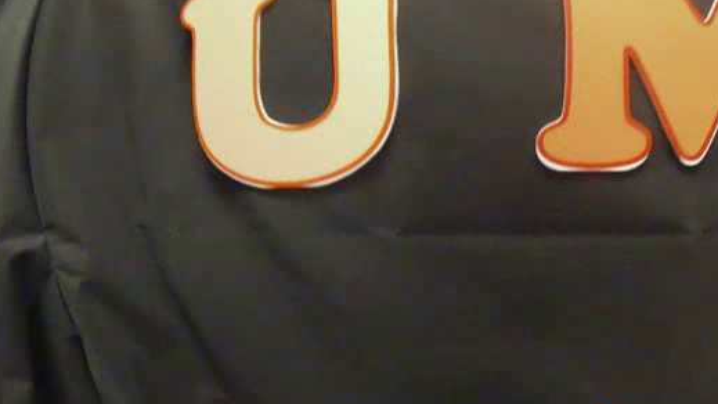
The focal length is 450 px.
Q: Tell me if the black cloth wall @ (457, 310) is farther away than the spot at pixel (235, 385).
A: no
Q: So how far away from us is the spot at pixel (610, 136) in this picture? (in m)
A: 0.403
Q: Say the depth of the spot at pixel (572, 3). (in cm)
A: 40.3
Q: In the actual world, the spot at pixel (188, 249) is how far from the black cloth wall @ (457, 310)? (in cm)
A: 39.0
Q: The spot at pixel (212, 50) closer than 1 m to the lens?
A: yes
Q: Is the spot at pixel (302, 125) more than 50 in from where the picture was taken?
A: no
